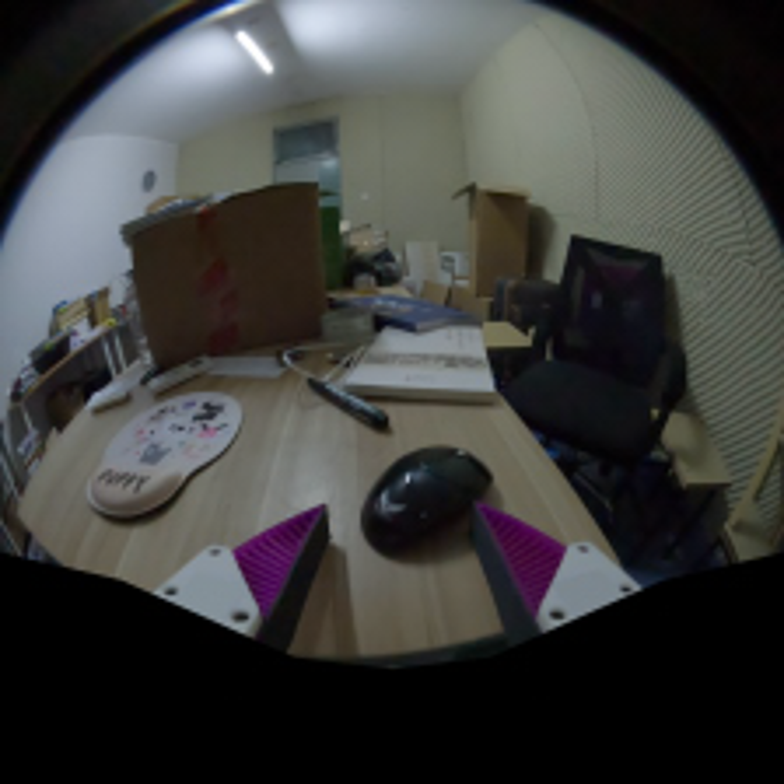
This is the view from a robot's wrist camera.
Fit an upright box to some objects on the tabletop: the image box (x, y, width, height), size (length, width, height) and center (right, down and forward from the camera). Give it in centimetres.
1. black computer mouse: [360, 448, 134, 105], [9.6, 4.9, 3.6], [2.4, 7.3, 20.4] cm

